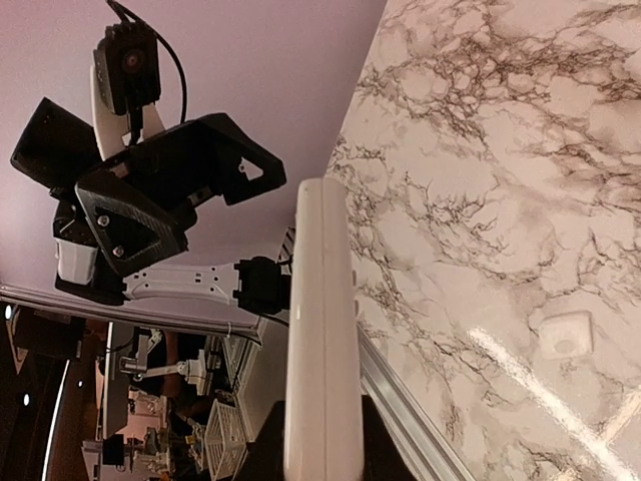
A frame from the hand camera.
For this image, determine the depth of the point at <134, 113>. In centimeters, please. approx. 19.6 centimeters
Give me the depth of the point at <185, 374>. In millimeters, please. approx. 1297 millimeters
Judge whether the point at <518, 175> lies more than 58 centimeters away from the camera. no
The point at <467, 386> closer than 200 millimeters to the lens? no
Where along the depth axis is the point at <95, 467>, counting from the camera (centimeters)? approx. 241.7 centimeters
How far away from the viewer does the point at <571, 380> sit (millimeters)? approx. 210 millimeters
